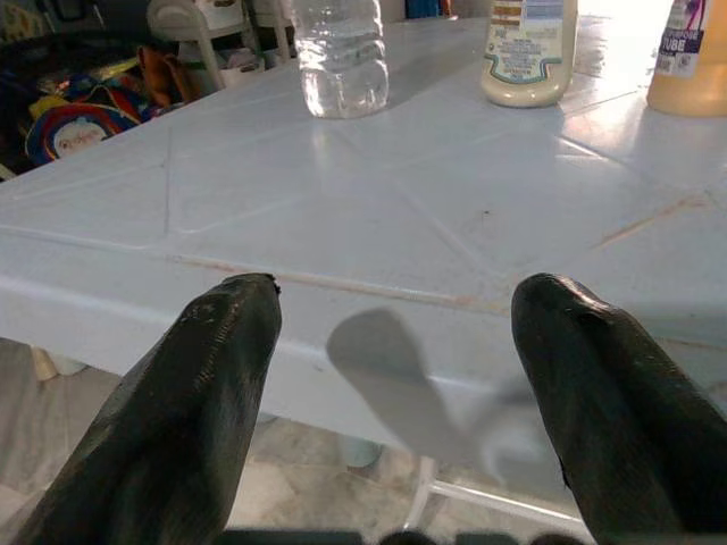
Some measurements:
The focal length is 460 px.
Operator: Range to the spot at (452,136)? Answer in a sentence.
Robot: Relative to the camera, the spot at (452,136) sits at a depth of 11.1 inches.
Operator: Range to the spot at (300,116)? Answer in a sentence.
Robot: Relative to the camera, the spot at (300,116) sits at a depth of 13.9 inches.
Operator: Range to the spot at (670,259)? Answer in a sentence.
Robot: Relative to the camera, the spot at (670,259) sits at a depth of 6.2 inches.
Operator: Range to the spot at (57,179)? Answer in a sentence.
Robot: Relative to the camera, the spot at (57,179) sits at a depth of 11.2 inches.
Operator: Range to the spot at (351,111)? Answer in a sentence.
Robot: Relative to the camera, the spot at (351,111) sits at a depth of 12.9 inches.
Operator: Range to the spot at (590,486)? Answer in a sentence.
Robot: Relative to the camera, the spot at (590,486) sits at a depth of 2.8 inches.
